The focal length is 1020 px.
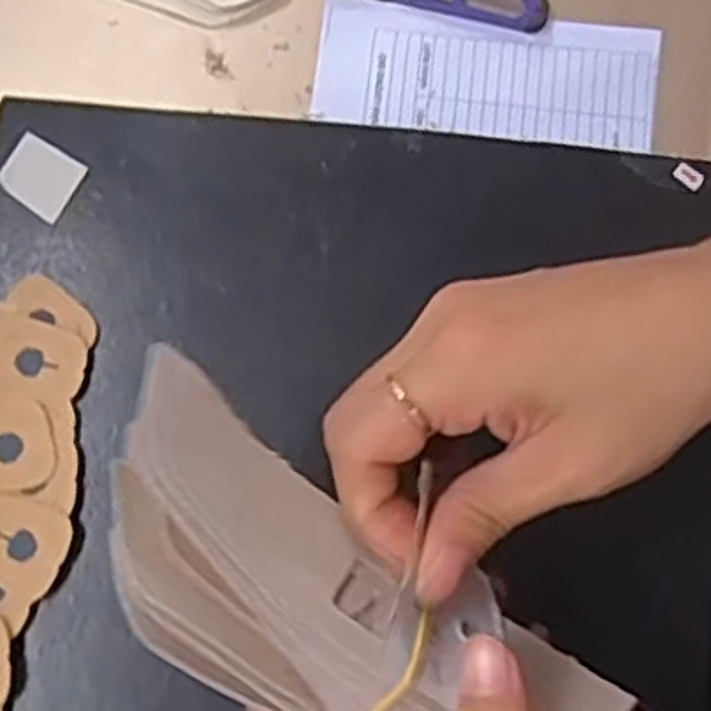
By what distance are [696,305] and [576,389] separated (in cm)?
3.8

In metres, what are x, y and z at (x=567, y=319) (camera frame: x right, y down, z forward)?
(0.054, -0.010, 0.264)

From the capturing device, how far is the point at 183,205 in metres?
0.415

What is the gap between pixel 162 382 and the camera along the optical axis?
0.283 m

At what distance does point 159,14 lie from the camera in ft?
1.484

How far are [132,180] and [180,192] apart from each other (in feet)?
0.067

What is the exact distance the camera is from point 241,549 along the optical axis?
270 mm

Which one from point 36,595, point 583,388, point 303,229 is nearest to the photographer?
point 583,388

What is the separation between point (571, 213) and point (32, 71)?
24.5cm

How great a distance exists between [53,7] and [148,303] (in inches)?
6.08

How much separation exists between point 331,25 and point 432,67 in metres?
0.050

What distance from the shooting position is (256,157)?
1.377ft

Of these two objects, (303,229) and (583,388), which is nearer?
(583,388)

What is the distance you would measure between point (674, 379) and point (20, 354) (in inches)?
9.85

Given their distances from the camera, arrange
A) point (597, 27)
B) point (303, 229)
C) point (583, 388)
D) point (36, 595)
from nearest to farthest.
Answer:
point (583, 388), point (36, 595), point (303, 229), point (597, 27)

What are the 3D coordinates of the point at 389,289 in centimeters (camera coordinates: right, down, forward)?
(1.4, -2.7, 41.3)

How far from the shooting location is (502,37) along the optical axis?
0.455 metres

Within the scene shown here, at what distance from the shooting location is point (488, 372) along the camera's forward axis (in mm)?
261

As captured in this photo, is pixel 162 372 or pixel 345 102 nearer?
pixel 162 372

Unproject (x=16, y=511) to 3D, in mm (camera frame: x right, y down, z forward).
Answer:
(-128, 58, 382)

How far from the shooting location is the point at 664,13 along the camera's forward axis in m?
0.462

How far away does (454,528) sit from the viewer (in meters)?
0.277

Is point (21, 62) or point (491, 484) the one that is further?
point (21, 62)
